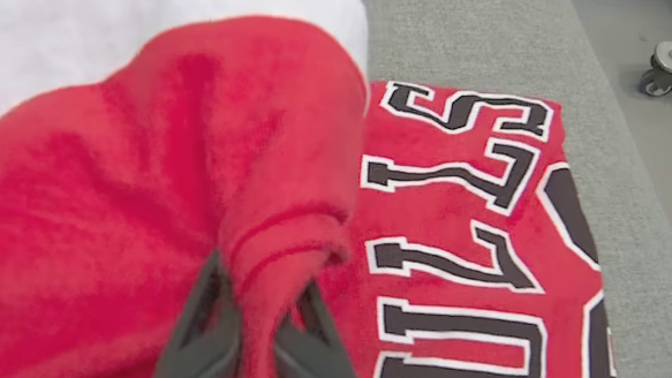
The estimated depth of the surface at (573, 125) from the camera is 27 cm.
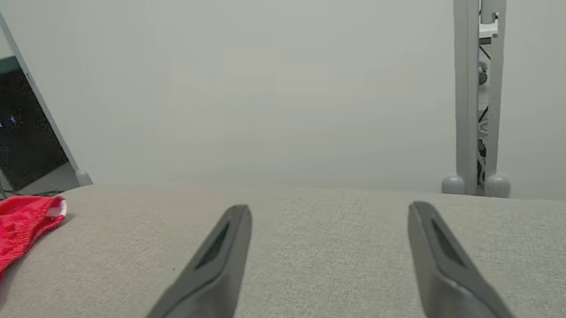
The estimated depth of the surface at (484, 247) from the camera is 29 cm.
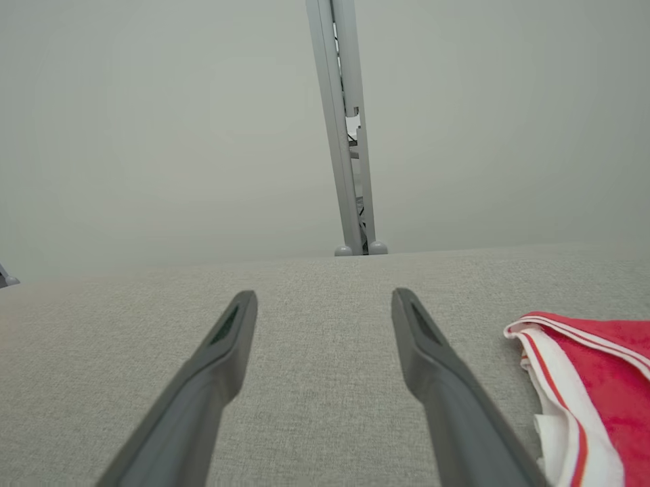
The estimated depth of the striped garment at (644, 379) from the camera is 16 cm.
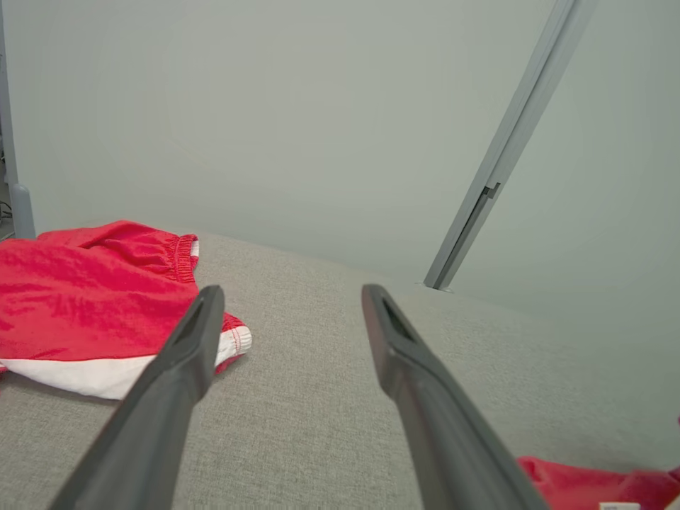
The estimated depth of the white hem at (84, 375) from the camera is 20 cm.
